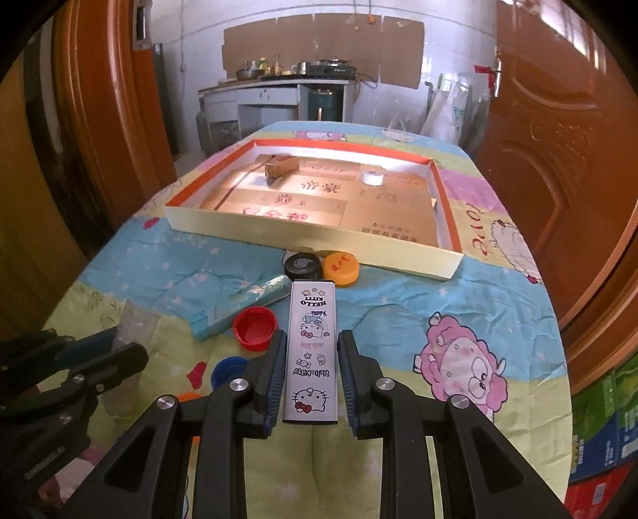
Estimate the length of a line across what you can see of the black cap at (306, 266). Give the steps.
Real size ≈ 3.0 cm
Opposite edges: (283, 267), (321, 266)
Apparent size = √((321 - 283)² + (267 - 266)²) = 38 px
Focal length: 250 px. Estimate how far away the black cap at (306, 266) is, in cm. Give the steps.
Depth = focal length × real size / apparent size = 250 × 3.0 / 38 = 19.7 cm
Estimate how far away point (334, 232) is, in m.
0.19
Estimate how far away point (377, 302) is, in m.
0.18
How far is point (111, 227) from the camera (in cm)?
25.5
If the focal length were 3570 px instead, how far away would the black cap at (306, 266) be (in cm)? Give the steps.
Depth = focal length × real size / apparent size = 3570 × 3.0 / 38 = 281.8 cm
